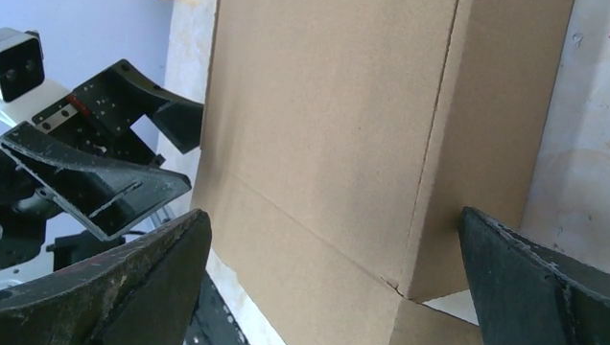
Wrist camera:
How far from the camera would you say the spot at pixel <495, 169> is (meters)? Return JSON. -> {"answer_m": 0.148}
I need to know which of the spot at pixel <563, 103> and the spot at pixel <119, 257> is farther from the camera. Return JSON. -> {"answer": "spot at pixel <563, 103>"}
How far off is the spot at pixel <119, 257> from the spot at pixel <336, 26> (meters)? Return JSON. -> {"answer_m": 0.132}
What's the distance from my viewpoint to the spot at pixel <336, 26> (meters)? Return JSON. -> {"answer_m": 0.185}
